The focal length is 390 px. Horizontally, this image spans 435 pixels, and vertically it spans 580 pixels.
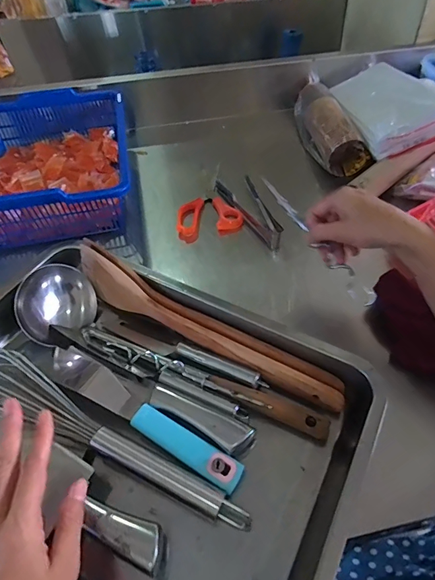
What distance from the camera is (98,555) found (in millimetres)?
353

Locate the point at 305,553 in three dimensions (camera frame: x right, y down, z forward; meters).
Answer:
(0.075, 0.221, 0.341)

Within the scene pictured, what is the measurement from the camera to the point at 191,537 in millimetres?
360

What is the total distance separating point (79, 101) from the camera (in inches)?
29.03

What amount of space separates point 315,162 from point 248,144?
0.168m

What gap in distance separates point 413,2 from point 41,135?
0.836 meters

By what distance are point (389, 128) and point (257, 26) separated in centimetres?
83.6

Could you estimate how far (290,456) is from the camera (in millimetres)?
391

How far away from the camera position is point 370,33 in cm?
98.0

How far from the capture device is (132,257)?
22.58 inches

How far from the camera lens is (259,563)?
0.343 metres

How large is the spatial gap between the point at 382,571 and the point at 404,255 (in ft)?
1.606

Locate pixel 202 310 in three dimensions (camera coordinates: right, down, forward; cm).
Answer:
(-1.7, 2.3, 46.2)

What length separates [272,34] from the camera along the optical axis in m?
1.183

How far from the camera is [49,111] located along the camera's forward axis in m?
0.743

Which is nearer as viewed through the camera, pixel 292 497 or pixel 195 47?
pixel 292 497

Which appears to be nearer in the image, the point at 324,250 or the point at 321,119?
the point at 324,250

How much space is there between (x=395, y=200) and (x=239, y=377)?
422 millimetres

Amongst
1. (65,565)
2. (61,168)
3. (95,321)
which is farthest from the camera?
(61,168)

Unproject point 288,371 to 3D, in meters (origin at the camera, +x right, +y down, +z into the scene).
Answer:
(0.075, 0.084, 0.413)

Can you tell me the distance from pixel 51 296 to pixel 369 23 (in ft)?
3.462

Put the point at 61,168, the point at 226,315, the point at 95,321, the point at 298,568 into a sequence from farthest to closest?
the point at 61,168 > the point at 95,321 > the point at 226,315 > the point at 298,568
